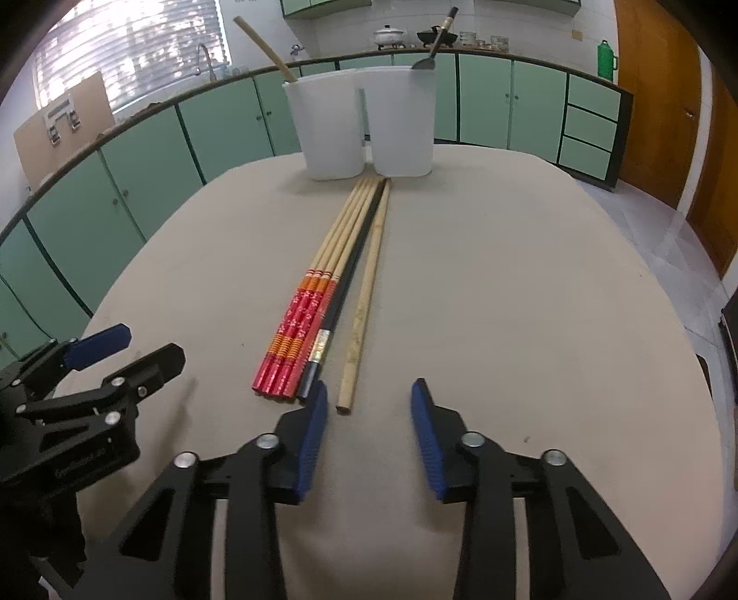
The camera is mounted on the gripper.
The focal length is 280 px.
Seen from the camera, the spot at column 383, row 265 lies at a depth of 18.6 centimeters.
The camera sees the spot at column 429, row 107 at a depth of 21.5 centimeters.
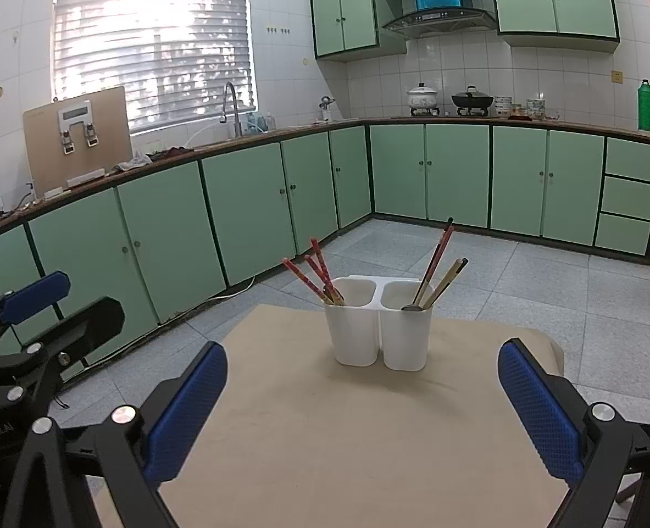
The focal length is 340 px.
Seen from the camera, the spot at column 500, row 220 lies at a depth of 199.1 centimeters.
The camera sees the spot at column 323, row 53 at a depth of 243.4 centimeters.
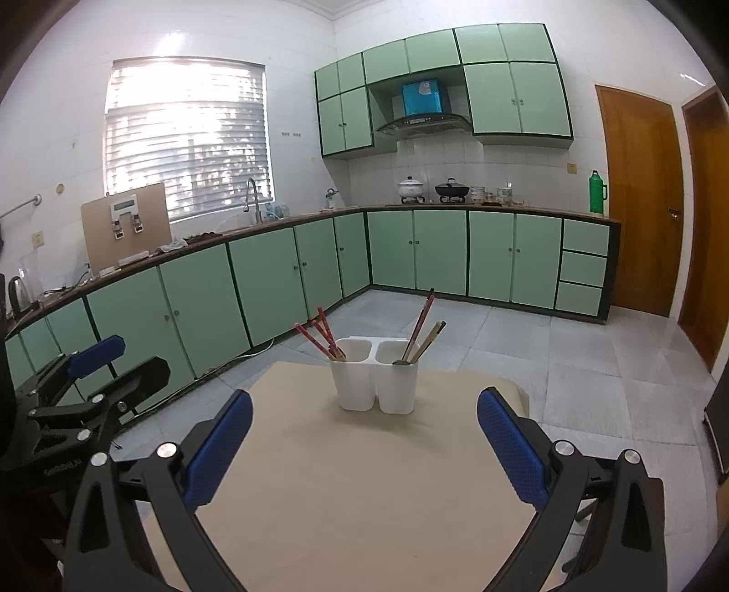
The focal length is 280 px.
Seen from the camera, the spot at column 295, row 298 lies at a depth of 191.1 centimeters.
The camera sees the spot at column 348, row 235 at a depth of 231.5 centimeters.
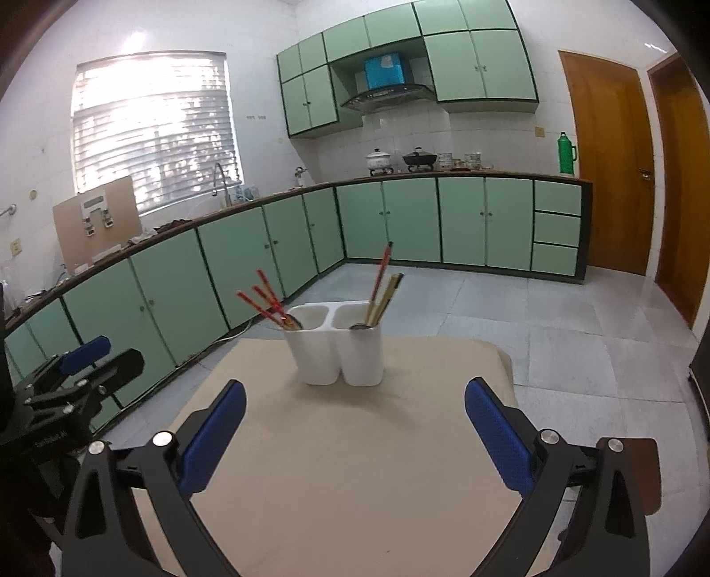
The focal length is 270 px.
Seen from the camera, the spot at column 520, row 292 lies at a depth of 162.3 centimeters.
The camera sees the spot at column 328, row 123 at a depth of 214.3 centimeters.
